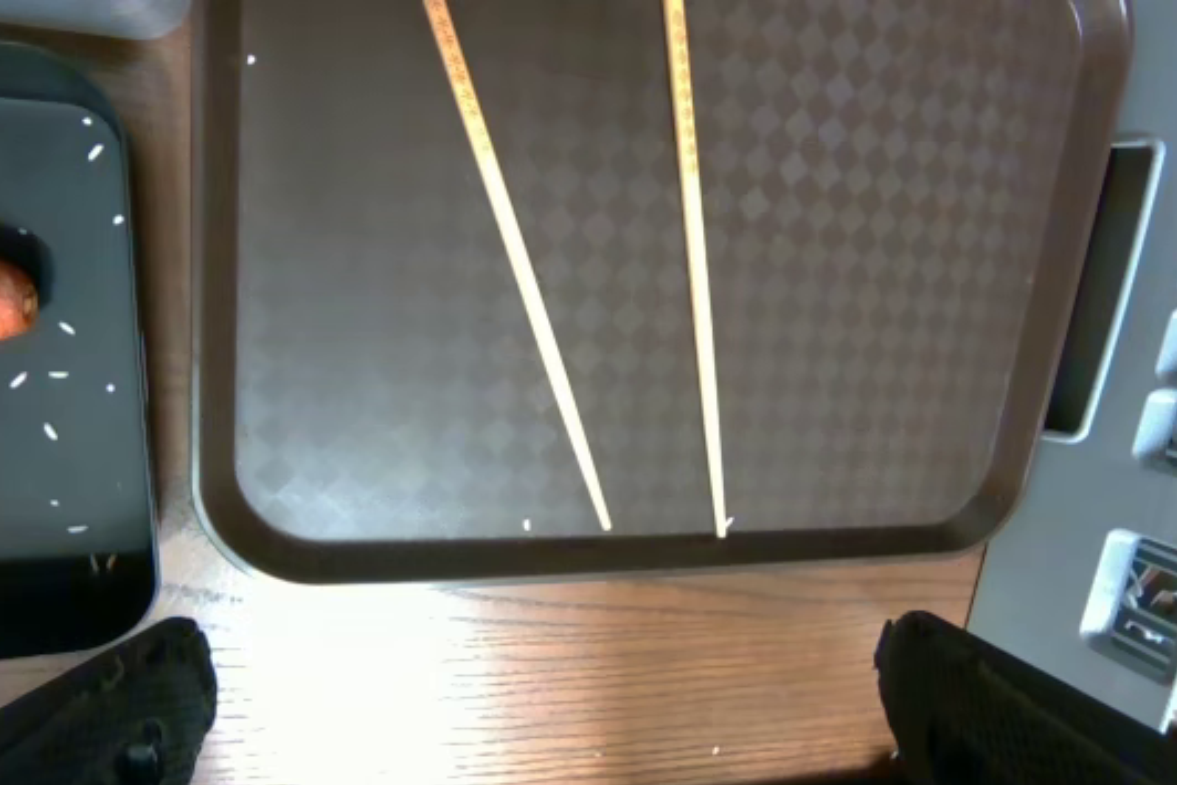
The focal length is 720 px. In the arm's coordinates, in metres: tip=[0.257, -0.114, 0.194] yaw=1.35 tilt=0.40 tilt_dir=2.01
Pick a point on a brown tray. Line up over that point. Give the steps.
Brown tray: pixel (905, 120)
Going straight down, the gripper lands at: (375, 381)
Offset right in the image ≈ 0.239 m
Offset up in the image ≈ 0.111 m
Image right, in the arm's axes = (cos(yaw), sin(yaw)) = (cos(1.35), sin(1.35)) = (0.219, 0.976)
Image up, in the arm's axes = (-sin(yaw), cos(yaw)) = (-0.976, 0.219)
Move = offset right × image right + offset up × image up = 0.239 × (0.219, 0.976) + 0.111 × (-0.976, 0.219) = (-0.056, 0.258) m
Target = tip + move = (0.257, -0.114) + (-0.056, 0.258) = (0.201, 0.144) m
Length of the move = √((-0.056)² + 0.258²) = 0.264 m
Lined up to begin with (within 0.02 m)? 0.264 ≥ 0.02, so no
